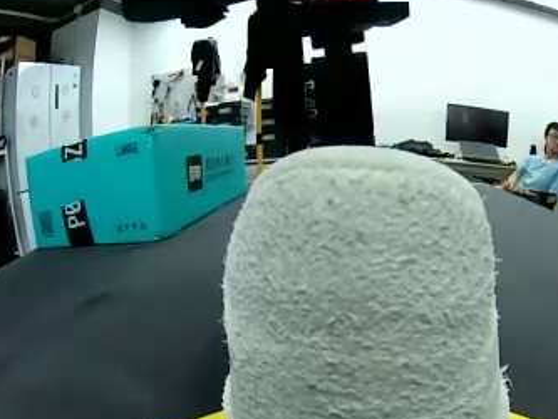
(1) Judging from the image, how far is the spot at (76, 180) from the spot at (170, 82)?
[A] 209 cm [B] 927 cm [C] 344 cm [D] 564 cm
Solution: C
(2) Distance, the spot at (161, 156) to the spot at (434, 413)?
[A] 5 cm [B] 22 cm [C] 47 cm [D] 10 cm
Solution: C
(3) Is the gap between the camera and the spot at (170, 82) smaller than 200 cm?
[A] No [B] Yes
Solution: A
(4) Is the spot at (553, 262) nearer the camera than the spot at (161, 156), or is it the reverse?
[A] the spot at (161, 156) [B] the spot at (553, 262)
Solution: B
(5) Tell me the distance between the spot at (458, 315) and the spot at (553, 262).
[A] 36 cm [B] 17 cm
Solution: A
